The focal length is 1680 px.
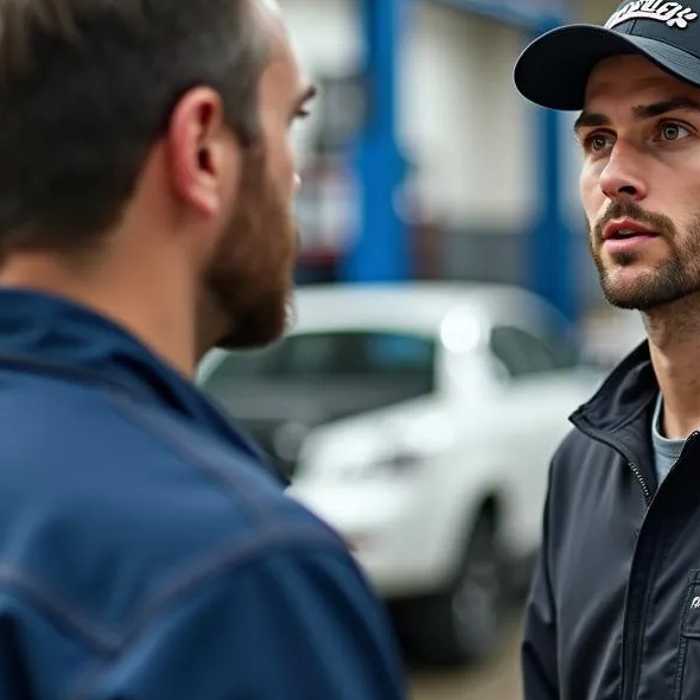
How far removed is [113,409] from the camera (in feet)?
3.61

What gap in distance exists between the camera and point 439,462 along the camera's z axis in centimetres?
689

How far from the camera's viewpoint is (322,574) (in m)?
1.03

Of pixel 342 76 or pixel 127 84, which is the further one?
pixel 342 76

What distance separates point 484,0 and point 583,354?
2745mm

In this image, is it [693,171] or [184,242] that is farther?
[693,171]

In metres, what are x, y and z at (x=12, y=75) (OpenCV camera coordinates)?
(-0.22, -0.18, 1.14)

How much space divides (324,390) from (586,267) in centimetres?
1263

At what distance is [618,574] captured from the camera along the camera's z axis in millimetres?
1874

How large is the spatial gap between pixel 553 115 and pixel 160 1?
13795mm

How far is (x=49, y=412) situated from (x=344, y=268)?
13.6 metres

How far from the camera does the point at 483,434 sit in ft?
24.0

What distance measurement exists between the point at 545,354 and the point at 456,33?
10881mm

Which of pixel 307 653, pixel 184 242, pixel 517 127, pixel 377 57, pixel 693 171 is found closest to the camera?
pixel 307 653

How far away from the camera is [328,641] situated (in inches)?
39.9

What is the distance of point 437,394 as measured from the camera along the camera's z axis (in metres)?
7.36

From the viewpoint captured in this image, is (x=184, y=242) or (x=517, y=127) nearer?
(x=184, y=242)

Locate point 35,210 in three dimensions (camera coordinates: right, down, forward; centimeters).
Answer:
(-21, -9, 115)

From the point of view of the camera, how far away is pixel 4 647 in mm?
1017

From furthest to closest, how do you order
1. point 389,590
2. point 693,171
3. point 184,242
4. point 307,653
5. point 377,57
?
1. point 377,57
2. point 389,590
3. point 693,171
4. point 184,242
5. point 307,653

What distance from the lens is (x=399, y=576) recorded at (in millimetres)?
6717

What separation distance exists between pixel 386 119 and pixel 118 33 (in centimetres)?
941

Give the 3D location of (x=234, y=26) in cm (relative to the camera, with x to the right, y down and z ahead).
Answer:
(-8, -23, 119)
